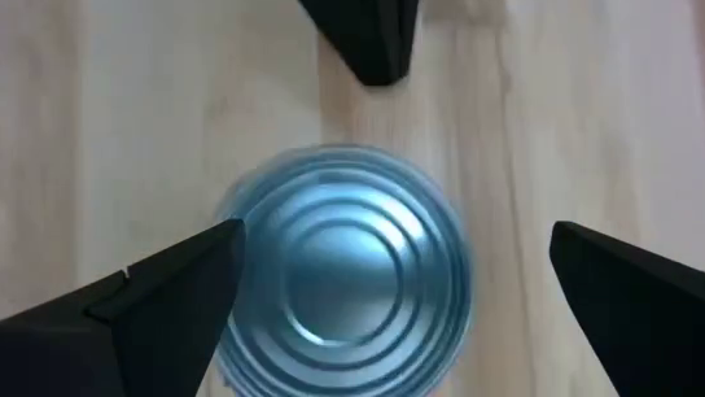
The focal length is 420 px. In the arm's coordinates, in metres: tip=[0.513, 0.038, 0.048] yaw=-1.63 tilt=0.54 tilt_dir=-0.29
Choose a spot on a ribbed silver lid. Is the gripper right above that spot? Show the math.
Ribbed silver lid: pixel (341, 273)
Where the gripper would land: (386, 237)
Error right in the image ~ -0.013 m
Error up in the image ~ -0.010 m
Image right, in the arm's axes = (cos(yaw), sin(yaw)) = (cos(-1.63), sin(-1.63)) = (-0.059, -0.998)
Image up, in the arm's axes = (-sin(yaw), cos(yaw)) = (0.998, -0.059)
Move = error right * image right + error up * image up = -0.013 * (-0.059, -0.998) + (-0.010) * (0.998, -0.059) = (-0.009, 0.014) m
Target = tip + move = (0.513, 0.038) + (-0.009, 0.014) = (0.504, 0.052) m
Length of the move = sqrt((-0.009)**2 + 0.014**2) = 0.017 m
Lined up (within 0.02 m)? 0.017 < 0.02, so yes
